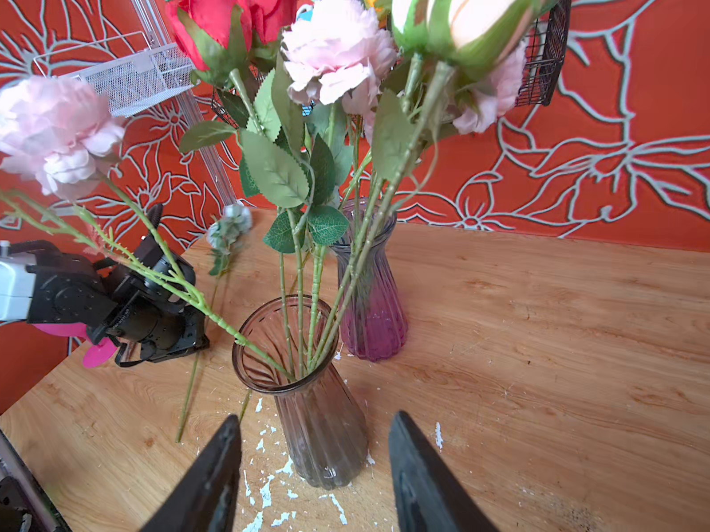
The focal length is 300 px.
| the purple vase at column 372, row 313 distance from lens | 43 cm |
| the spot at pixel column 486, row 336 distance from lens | 49 cm |
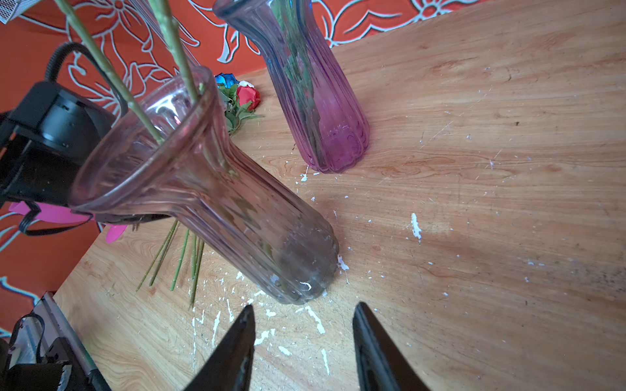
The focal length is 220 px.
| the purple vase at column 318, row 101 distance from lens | 26 cm |
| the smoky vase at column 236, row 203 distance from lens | 15 cm |
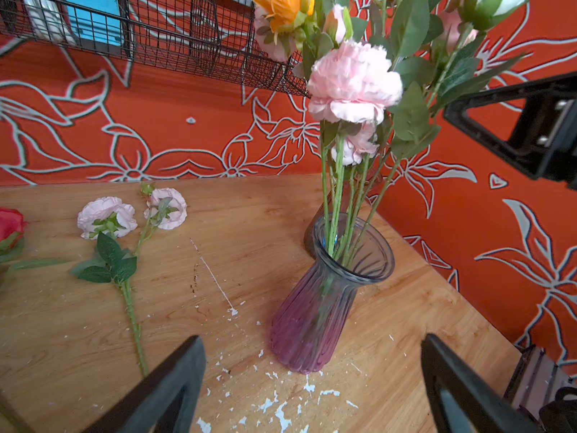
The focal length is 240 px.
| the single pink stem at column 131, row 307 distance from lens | 37 cm |
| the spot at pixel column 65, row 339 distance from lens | 33 cm |
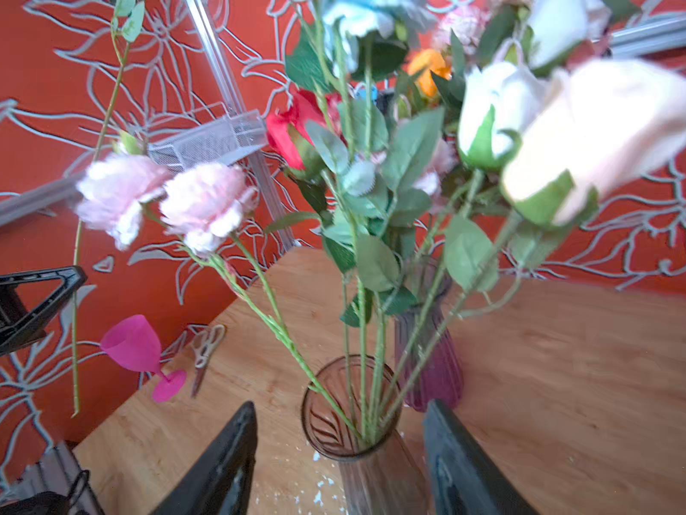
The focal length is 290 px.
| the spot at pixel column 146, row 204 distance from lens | 23 cm |
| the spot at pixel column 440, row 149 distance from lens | 21 cm |
